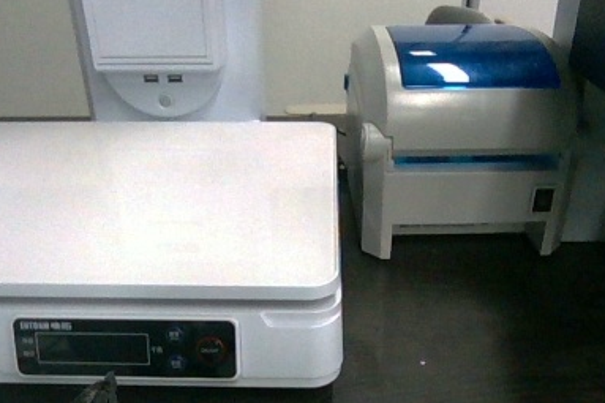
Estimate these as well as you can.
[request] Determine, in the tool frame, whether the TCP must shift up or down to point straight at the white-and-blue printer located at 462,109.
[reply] down
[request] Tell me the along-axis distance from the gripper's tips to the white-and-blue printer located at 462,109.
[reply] 40.7 centimetres
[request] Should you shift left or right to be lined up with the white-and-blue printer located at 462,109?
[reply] right
